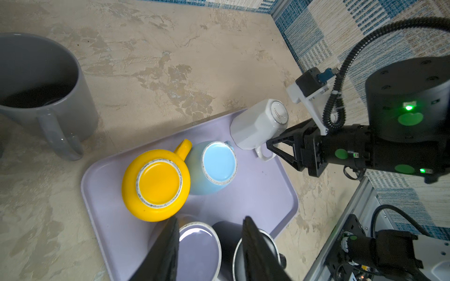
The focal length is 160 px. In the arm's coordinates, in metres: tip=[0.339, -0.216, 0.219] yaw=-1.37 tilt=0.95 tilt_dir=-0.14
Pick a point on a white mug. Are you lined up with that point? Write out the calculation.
White mug: at (255, 126)
Where the gripper would land if it went straight down: (163, 216)
Error right in the image ≈ 0.147 m
Error up in the image ≈ 0.148 m
Image right, in the arm's axes = (cos(yaw), sin(yaw)) = (cos(-1.37), sin(-1.37)) = (0.199, -0.980)
Image up, in the arm's axes = (-sin(yaw), cos(yaw)) = (0.980, 0.199)
Move = error right × image right + error up × image up = 0.147 × (0.199, -0.980) + 0.148 × (0.980, 0.199) = (0.174, -0.115) m
New position = tip + move = (0.339, -0.216) + (0.174, -0.115) = (0.513, -0.331) m
Distance to move = √(0.174² + (-0.115)²) = 0.209 m
Lined up (within 0.02 m)? 0.209 ≥ 0.02, so no
